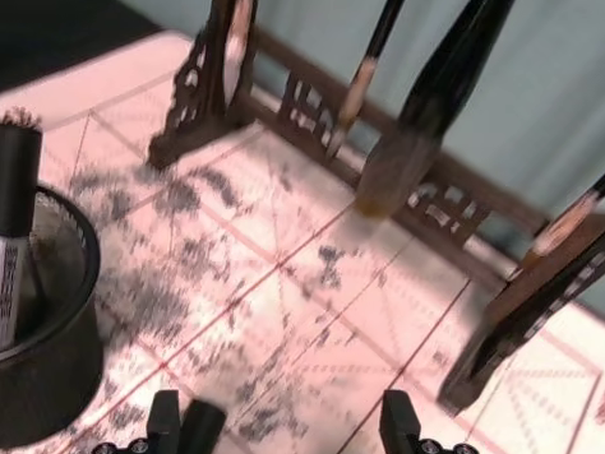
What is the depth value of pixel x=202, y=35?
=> 31.1cm
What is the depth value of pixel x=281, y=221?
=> 35.5cm
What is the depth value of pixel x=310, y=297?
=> 31.9cm
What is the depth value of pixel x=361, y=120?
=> 29.1cm
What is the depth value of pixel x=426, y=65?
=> 23.2cm
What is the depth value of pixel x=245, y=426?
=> 25.6cm
